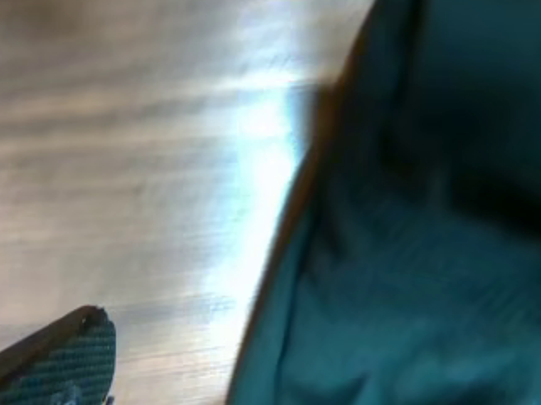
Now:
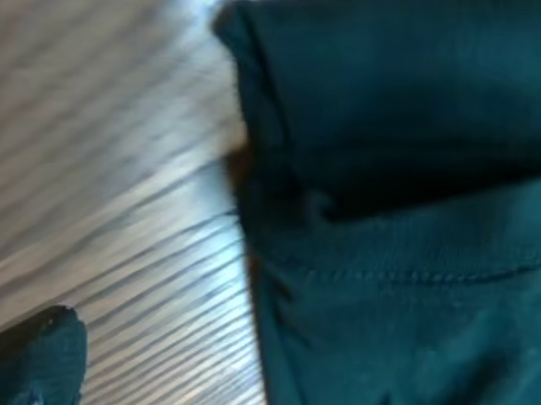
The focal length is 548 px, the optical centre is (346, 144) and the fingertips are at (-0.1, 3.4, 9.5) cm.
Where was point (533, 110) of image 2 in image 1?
out of view
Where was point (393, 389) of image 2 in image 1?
[374, 373]
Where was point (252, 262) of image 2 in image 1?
[299, 199]
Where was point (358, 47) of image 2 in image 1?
[522, 38]
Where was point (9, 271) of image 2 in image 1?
[69, 106]
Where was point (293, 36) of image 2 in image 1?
out of view
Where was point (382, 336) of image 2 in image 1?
[401, 327]
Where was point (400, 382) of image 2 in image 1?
[384, 370]
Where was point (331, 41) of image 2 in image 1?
[498, 20]
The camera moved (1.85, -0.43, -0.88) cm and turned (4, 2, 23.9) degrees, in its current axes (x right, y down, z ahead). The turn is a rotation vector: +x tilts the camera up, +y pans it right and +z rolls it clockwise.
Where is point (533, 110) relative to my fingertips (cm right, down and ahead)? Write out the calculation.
In image 1: out of view, so can't triangulate
Estimated depth ~ 15.7 cm
Right of the camera = (x - centre x) * depth / focal length = (533 - 346) * 15.7 / 548 = 5.4 cm
Down from the camera = (y - centre y) * depth / focal length = (110 - 144) * 15.7 / 548 = -1.0 cm
From the fingertips = (right, down, depth) - fingertips = (5.4, -1.0, 15.7) - (-0.1, 3.4, 9.5) = (5.5, -4.4, 6.2) cm
Between the fingers? no
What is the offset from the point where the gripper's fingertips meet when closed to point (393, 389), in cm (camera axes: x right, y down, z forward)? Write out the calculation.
In image 1: (374, 373)
Lens distortion: small
Corrected for the turn = (374, 373) rotated by (-4, -2, -23.9) degrees = (457, 389)
Parallax in x = 457 - 393 = 64 px
Pixels from centre = 457 - 346 = 111 px
Depth = (focal length * move right - pixels from centre * move ahead) / parallax = (548 * 1.85 - 111 * (-0.88)) / 64 = (1013.8 - (-97.68)) / 64 = 1111.48 / 64 = 17.4 cm
Right of the camera = (x - centre x) * depth / focal length = (393 - 346) * 17.4 / 548 = 1.5 cm
Down from the camera = (y - centre y) * depth / focal length = (389 - 144) * 17.4 / 548 = 7.8 cm
From the fingertips = (right, down, depth) - fingertips = (1.5, 7.8, 17.4) - (-0.1, 3.4, 9.5) = (1.6, 4.4, 7.9) cm
Between the fingers? no
